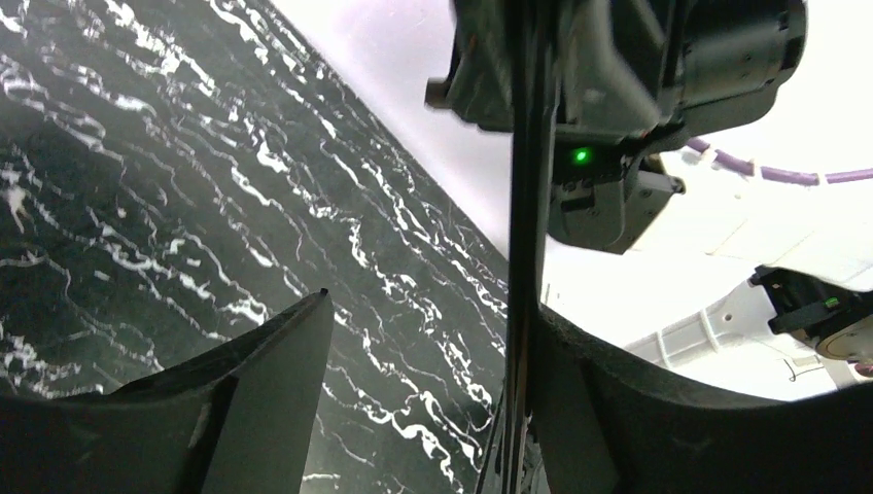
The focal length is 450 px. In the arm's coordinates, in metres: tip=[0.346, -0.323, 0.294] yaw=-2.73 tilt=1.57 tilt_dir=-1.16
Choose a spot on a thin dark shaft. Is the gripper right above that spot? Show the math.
Thin dark shaft: pixel (531, 107)
Going straight down, the gripper lands at: (158, 465)
Offset right in the picture ≈ -0.037 m (as if seen from straight overhead; perspective puts the point's pixel right of the landing spot)
Offset up in the picture ≈ -0.007 m (as if seen from straight overhead; perspective puts the point's pixel above the landing spot)
Picture right, in the arm's axes = (cos(yaw), sin(yaw)) = (cos(-2.73), sin(-2.73)) = (-0.916, -0.400)
Picture up, in the arm's axes = (-sin(yaw), cos(yaw)) = (0.400, -0.916)
Move = offset right × picture right + offset up × picture up = -0.037 × (-0.916, -0.400) + (-0.007) × (0.400, -0.916) = (0.031, 0.021) m
Target = tip + move = (0.346, -0.323) + (0.031, 0.021) = (0.377, -0.302) m
Distance to move = √(0.031² + 0.021²) = 0.037 m
Lined up (within 0.02 m)? 0.037 ≥ 0.02, so no
